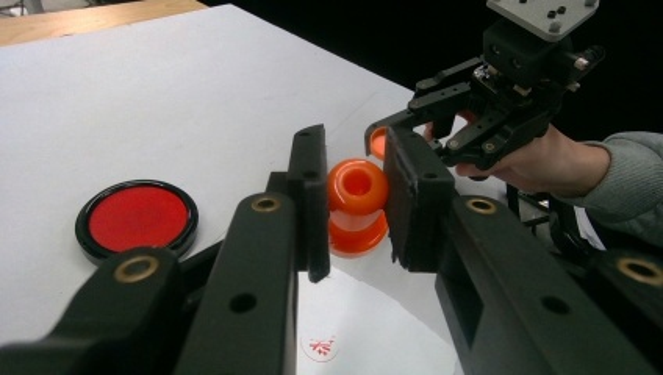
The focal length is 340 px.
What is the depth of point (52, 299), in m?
0.179
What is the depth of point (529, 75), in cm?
20.9
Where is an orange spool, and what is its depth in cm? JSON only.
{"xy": [357, 189], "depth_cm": 10.3}
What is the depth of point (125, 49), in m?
0.375
